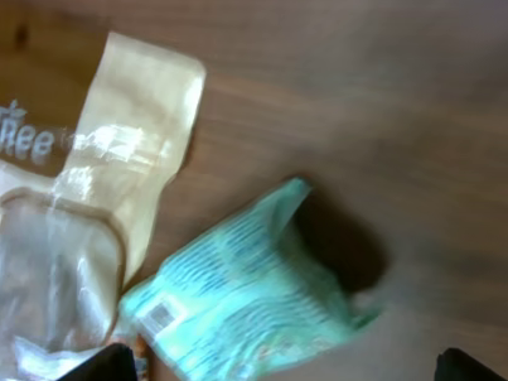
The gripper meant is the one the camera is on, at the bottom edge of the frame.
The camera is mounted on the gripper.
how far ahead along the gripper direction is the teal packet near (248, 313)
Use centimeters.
Approx. 7.1 centimeters.

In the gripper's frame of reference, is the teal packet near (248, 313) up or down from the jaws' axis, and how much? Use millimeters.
The gripper's vertical error to the teal packet near (248, 313), expressed in its own frame, is 39 millimeters down.

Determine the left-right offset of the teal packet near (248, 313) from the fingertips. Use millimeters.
20 millimeters to the left to line up with the teal packet near (248, 313).

